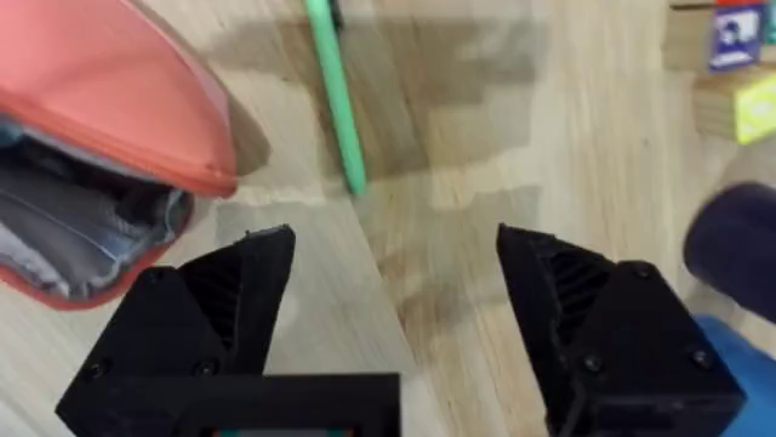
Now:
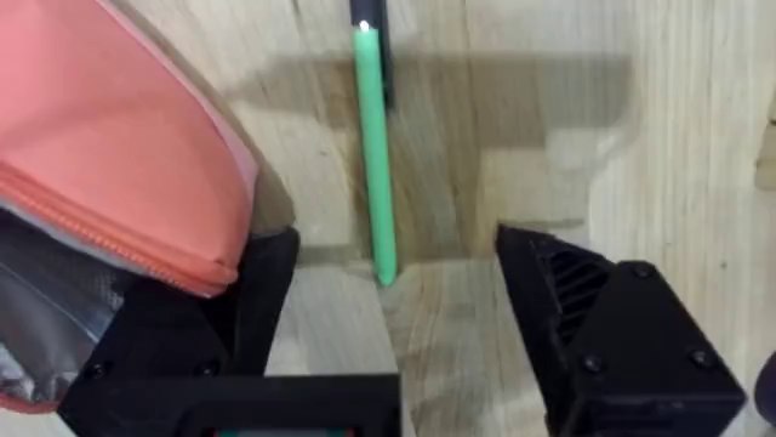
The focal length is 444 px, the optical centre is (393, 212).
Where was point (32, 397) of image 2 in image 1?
[69, 296]
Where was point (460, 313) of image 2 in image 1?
[427, 214]
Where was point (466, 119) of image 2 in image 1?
[409, 34]
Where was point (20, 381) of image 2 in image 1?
[56, 283]
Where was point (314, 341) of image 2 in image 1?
[302, 256]
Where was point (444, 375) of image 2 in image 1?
[420, 272]
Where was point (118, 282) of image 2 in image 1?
[122, 205]
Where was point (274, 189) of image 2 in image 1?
[246, 119]
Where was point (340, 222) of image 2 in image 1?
[310, 143]
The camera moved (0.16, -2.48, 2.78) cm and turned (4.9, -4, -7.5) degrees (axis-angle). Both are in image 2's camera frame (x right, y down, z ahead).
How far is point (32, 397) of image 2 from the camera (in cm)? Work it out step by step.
Same point in image 1: (69, 296)
Lens distortion: small
Without the rotation = (69, 296) rotated by (-4.9, 4, 7.5) degrees = (100, 291)
Shift in y = 291 − 397 = -106 px
Pixels from centre = 291 − 212 = 79 px
Depth = (focal length × move down − pixels from centre × move ahead) / shift = (444 × (-2.48) − 79 × 2.78) / (-106) = (-1101.12 − 219.62) / (-106) = -1320.74 / (-106) = 12.5 cm
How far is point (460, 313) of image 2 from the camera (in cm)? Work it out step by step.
Same point in image 1: (427, 214)
Lens distortion: small
Without the rotation = (427, 214) rotated by (-4.9, 4, 7.5) degrees = (455, 259)
Shift in y = 259 − 313 = -54 px
Pixels from centre = 259 − 212 = 47 px
Depth = (focal length × move down − pixels from centre × move ahead) / shift = (444 × (-2.48) − 47 × 2.78) / (-54) = (-1101.12 − 130.66) / (-54) = -1231.78 / (-54) = 22.8 cm
